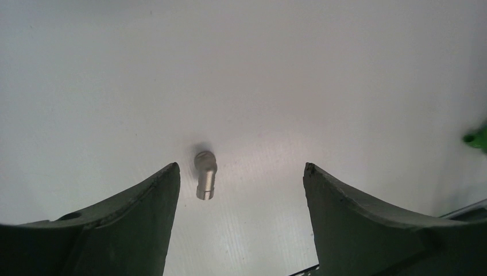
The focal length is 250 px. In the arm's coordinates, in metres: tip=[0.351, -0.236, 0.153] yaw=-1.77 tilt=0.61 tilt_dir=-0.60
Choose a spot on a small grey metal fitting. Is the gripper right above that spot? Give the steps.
Small grey metal fitting: at (205, 159)
Going straight down, the gripper lands at: (210, 115)
Gap right in the image ≈ -0.010 m
Gap up in the image ≈ -0.048 m
Image right, in the arm's axes = (cos(yaw), sin(yaw)) = (cos(-1.77), sin(-1.77)) = (-0.198, -0.980)
Image up, in the arm's axes = (-sin(yaw), cos(yaw)) = (0.980, -0.198)
Move = gap right × image right + gap up × image up = -0.010 × (-0.198, -0.980) + (-0.048) × (0.980, -0.198) = (-0.045, 0.019) m
Goal = tip + move = (0.351, -0.236) + (-0.045, 0.019) = (0.306, -0.217) m
Length of the move = √((-0.045)² + 0.019²) = 0.049 m
Lined up (within 0.02 m)? 0.049 ≥ 0.02, so no
